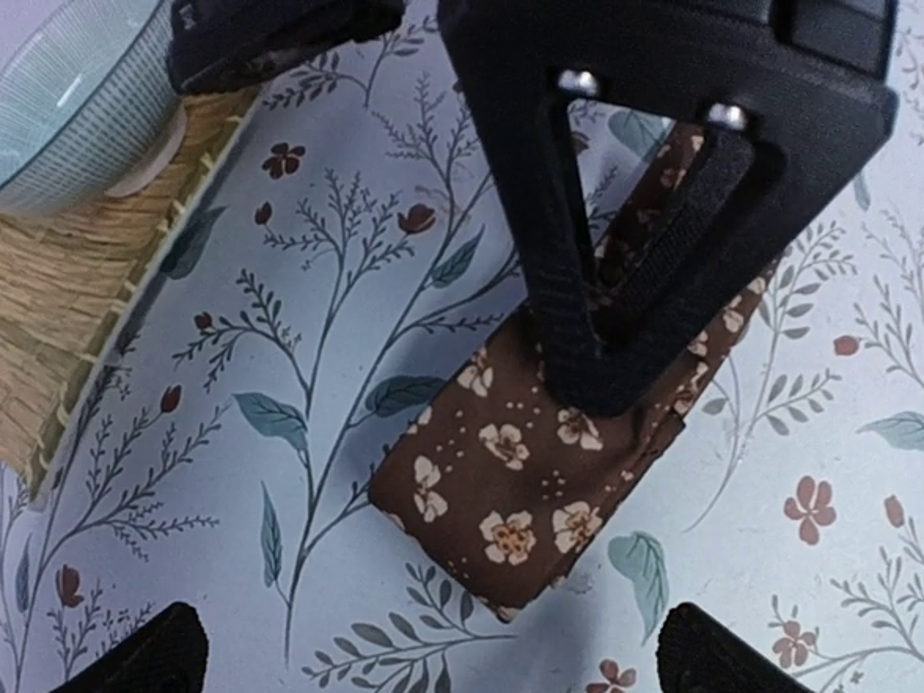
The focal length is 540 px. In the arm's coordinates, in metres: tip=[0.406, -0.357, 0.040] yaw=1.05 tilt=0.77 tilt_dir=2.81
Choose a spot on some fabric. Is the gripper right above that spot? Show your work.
Fabric: at (503, 480)
Going straight down, the gripper lands at: (457, 616)
Error right in the picture: about 0.014 m
Error up in the picture: about 0.031 m
Picture right, in the arm's axes = (cos(yaw), sin(yaw)) = (cos(1.05), sin(1.05)) = (0.498, 0.867)
Picture up, in the arm's axes = (-sin(yaw), cos(yaw)) = (-0.867, 0.498)
Move = error right * picture right + error up * picture up = 0.014 * (0.498, 0.867) + 0.031 * (-0.867, 0.498) = (-0.020, 0.028) m
Target = tip + move = (0.406, -0.357) + (-0.020, 0.028) = (0.386, -0.329) m
Distance to move = sqrt((-0.020)^2 + 0.028^2) = 0.034 m
Lined up (within 0.02 m)? 0.034 >= 0.02, so no
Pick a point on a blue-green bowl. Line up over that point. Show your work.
Blue-green bowl: at (66, 148)
Going straight down, the gripper lands at: (457, 616)
Error right in the picture: about -0.100 m
Error up in the picture: about 0.119 m
Picture right, in the arm's axes = (cos(yaw), sin(yaw)) = (cos(1.05), sin(1.05)) = (0.498, 0.867)
Picture up, in the arm's axes = (-sin(yaw), cos(yaw)) = (-0.867, 0.498)
Move = error right * picture right + error up * picture up = -0.100 * (0.498, 0.867) + 0.119 * (-0.867, 0.498) = (-0.153, -0.027) m
Target = tip + move = (0.406, -0.357) + (-0.153, -0.027) = (0.253, -0.384) m
Distance to move = sqrt((-0.153)^2 + (-0.027)^2) = 0.155 m
Already lined up (within 0.02 m)? 0.155 >= 0.02, so no
